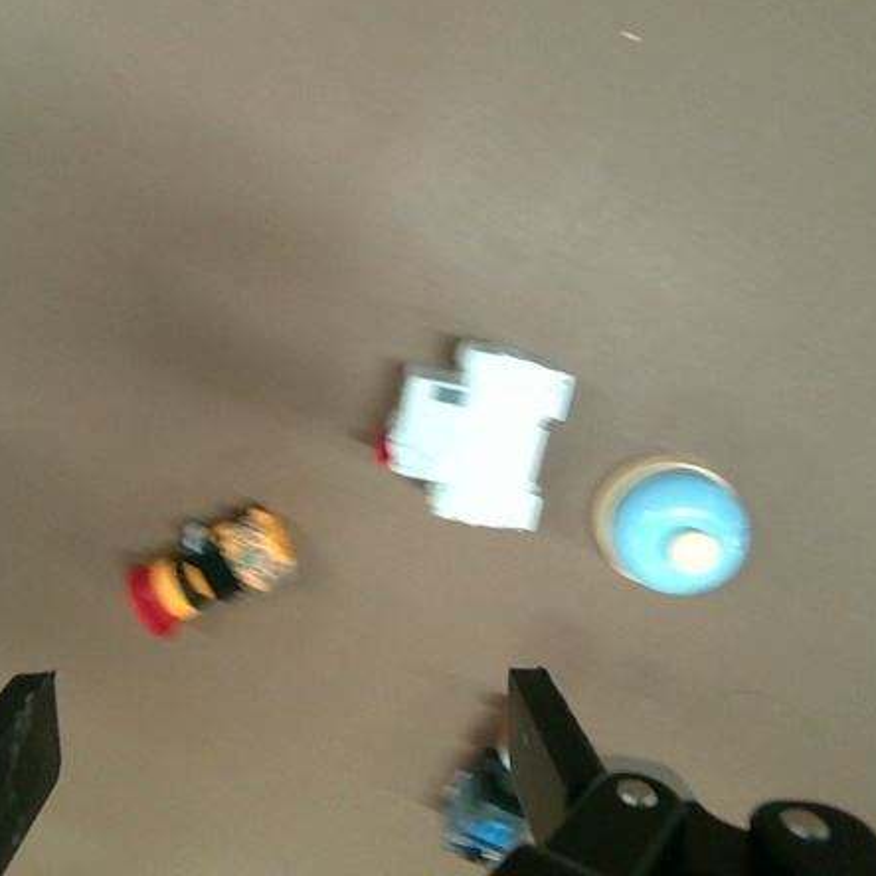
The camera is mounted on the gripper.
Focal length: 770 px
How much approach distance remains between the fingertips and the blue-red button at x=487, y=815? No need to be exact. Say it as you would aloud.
Nineteen centimetres
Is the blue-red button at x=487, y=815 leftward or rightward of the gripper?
Right
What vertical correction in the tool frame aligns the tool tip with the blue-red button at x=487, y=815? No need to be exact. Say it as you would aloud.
Down seventeen centimetres
